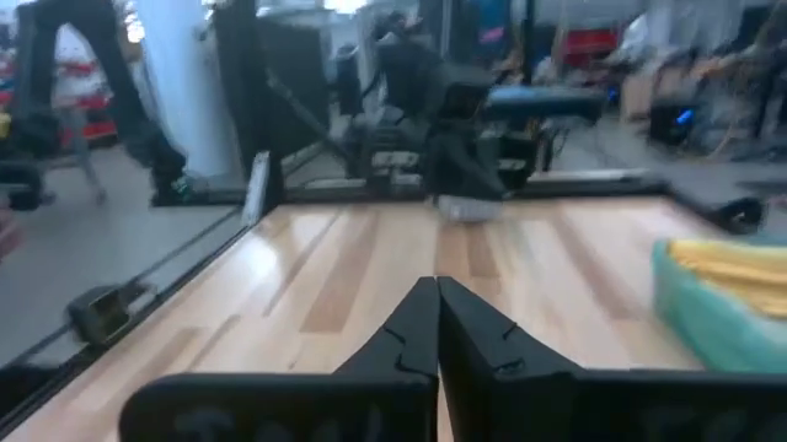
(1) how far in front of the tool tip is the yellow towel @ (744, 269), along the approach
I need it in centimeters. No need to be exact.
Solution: 22
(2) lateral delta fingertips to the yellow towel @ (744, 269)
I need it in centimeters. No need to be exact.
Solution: right 30
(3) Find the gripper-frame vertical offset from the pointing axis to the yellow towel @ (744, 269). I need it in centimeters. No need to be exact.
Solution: down 11
